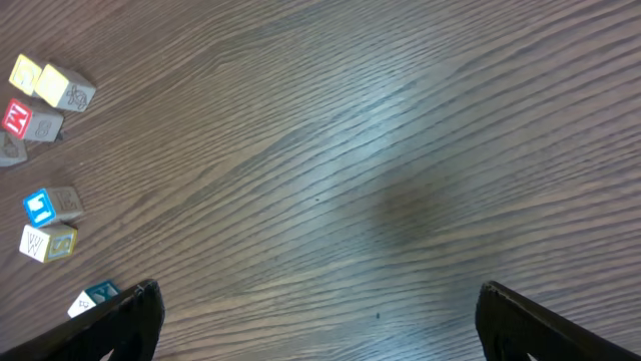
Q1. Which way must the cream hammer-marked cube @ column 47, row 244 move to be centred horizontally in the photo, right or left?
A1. Right

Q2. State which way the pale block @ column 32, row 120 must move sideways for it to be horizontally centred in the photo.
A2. Right

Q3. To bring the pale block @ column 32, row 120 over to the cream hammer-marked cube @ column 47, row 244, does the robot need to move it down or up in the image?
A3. Down

